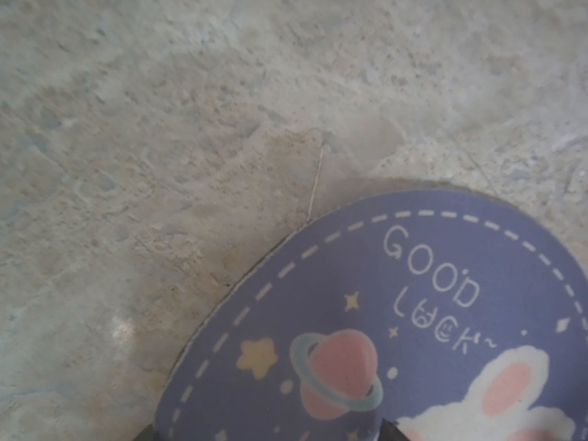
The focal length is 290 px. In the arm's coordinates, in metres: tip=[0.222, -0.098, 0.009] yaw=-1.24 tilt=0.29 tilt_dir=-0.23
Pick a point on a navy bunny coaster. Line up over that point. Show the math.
Navy bunny coaster: at (421, 314)
Where the gripper would land: (276, 425)
Error right in the image ≈ 0.044 m
Error up in the image ≈ 0.036 m
Image right, in the arm's axes = (cos(yaw), sin(yaw)) = (cos(-1.24), sin(-1.24)) = (0.325, -0.946)
Image up, in the arm's axes = (-sin(yaw), cos(yaw)) = (0.946, 0.325)
Move = error right × image right + error up × image up = 0.044 × (0.325, -0.946) + 0.036 × (0.946, 0.325) = (0.048, -0.030) m
Target = tip + move = (0.222, -0.098) + (0.048, -0.030) = (0.270, -0.128) m
Distance to move = √(0.048² + (-0.030)²) = 0.057 m
Lined up already (within 0.02 m)? 0.057 ≥ 0.02, so no
